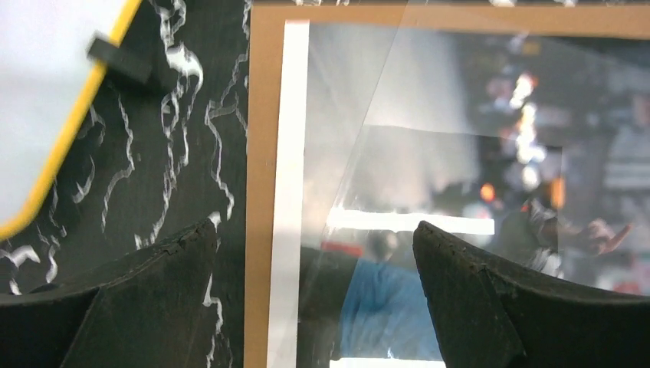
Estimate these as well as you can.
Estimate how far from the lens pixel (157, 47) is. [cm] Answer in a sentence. In this image, the depth of pixel (157, 47) is roughly 21.6 centimetres.
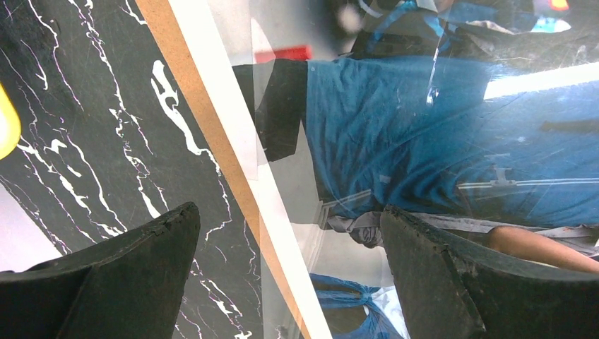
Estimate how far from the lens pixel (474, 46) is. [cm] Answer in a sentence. In this image, the depth of pixel (474, 46) is roughly 10.5 centimetres.
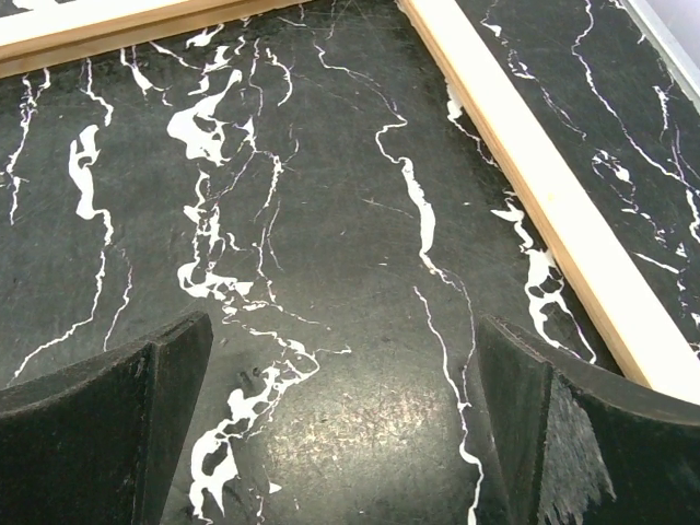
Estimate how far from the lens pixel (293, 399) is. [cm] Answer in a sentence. In this image, the depth of pixel (293, 399) is roughly 17.1 centimetres.
